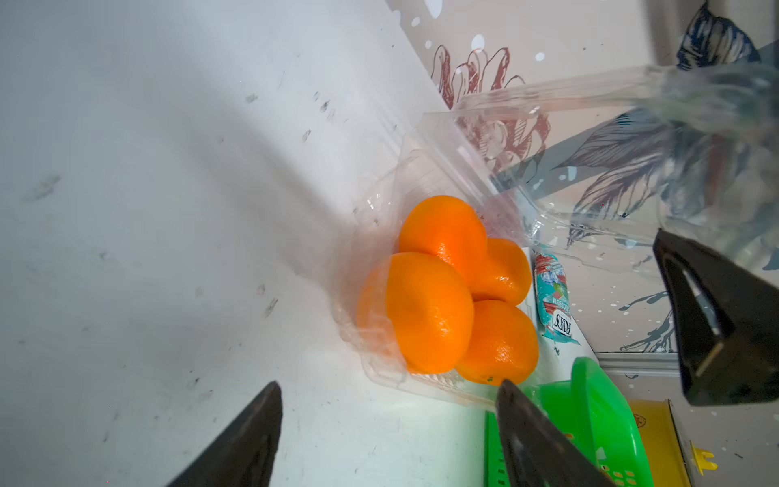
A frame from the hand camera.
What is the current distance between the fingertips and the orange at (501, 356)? 133 millimeters.
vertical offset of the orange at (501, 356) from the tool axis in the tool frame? 71 millimeters down.
